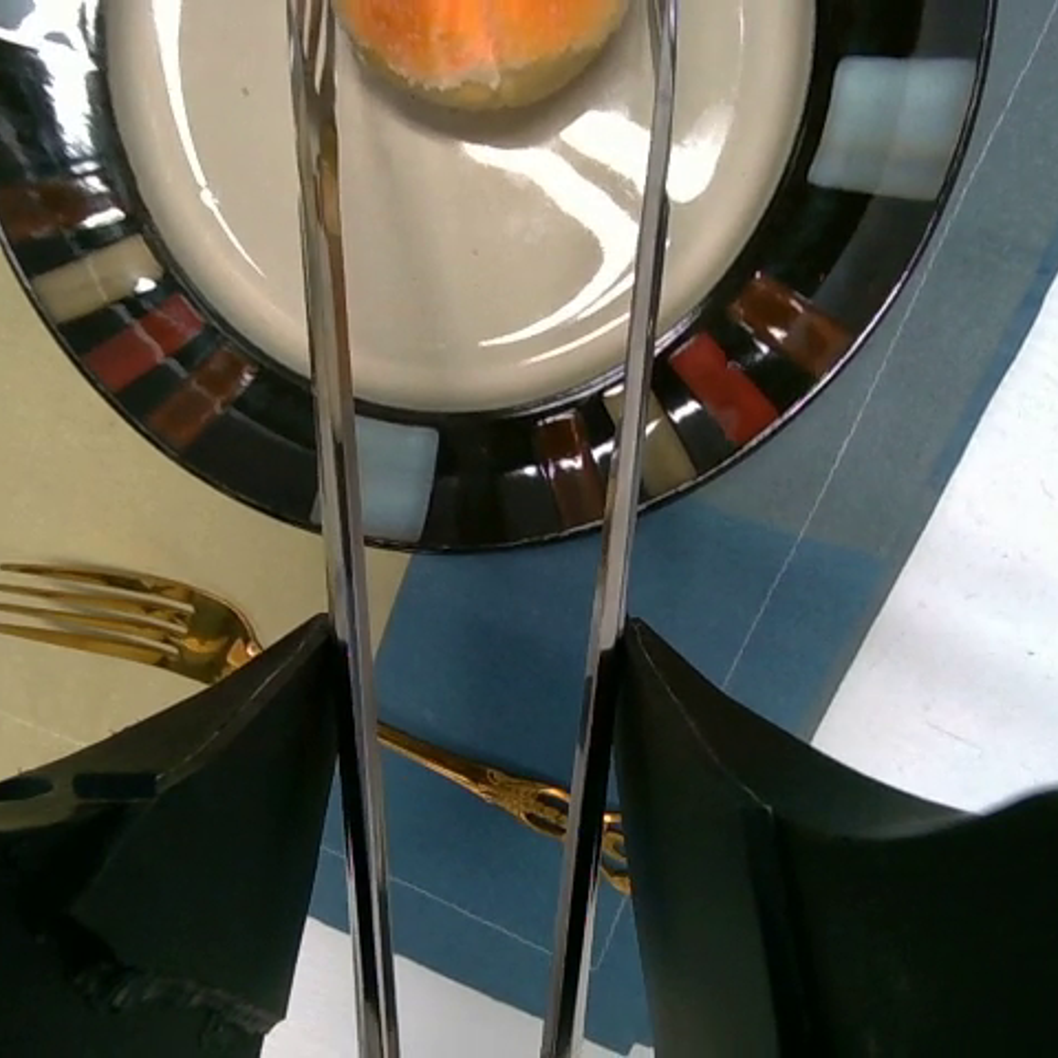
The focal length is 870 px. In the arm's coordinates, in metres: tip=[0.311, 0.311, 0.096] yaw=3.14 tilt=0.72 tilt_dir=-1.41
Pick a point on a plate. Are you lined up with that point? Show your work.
Plate: at (124, 122)
Going straight down, the gripper lands at: (531, 553)
Offset right in the picture ≈ -0.096 m
Offset up in the picture ≈ 0.104 m
Picture right, in the arm's axes = (cos(yaw), sin(yaw)) = (cos(3.14), sin(3.14)) = (-1.000, 0.002)
Picture up, in the arm's axes = (-sin(yaw), cos(yaw)) = (-0.002, -1.000)
Move = offset right · picture right + offset up · picture up = -0.096 · (-1.000, 0.002) + 0.104 · (-0.002, -1.000) = (0.096, -0.104) m
New position = tip + move = (0.311, 0.311) + (0.096, -0.104) = (0.407, 0.207) m
Distance to move = √(0.096² + (-0.104)²) = 0.142 m
Lined up (within 0.02 m)? 0.142 ≥ 0.02, so no
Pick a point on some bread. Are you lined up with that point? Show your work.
Bread: at (461, 54)
Going straight down, the gripper lands at: (531, 553)
Offset right in the picture ≈ -0.009 m
Offset up in the picture ≈ 0.105 m
Picture right, in the arm's axes = (cos(yaw), sin(yaw)) = (cos(3.14), sin(3.14)) = (-1.000, 0.002)
Picture up, in the arm's axes = (-sin(yaw), cos(yaw)) = (-0.002, -1.000)
Move = offset right · picture right + offset up · picture up = -0.009 · (-1.000, 0.002) + 0.105 · (-0.002, -1.000) = (0.009, -0.105) m
New position = tip + move = (0.311, 0.311) + (0.009, -0.105) = (0.320, 0.206) m
Distance to move = √(0.009² + (-0.105)²) = 0.105 m
Lined up (within 0.02 m)? 0.105 ≥ 0.02, so no
